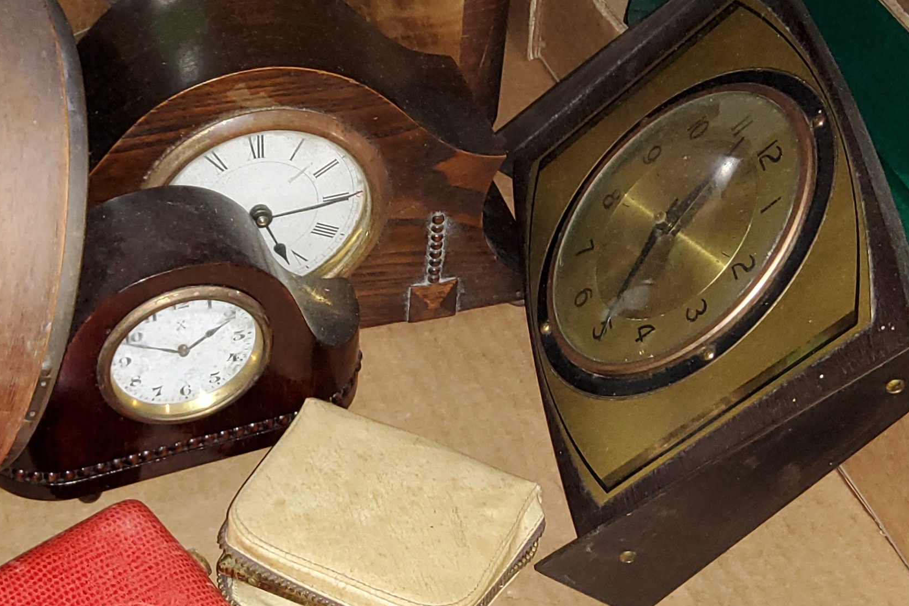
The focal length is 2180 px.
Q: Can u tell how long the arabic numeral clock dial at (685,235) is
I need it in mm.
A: 122
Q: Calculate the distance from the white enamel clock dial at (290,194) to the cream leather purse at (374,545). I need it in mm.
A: 130
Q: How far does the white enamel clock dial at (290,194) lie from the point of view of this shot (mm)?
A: 745
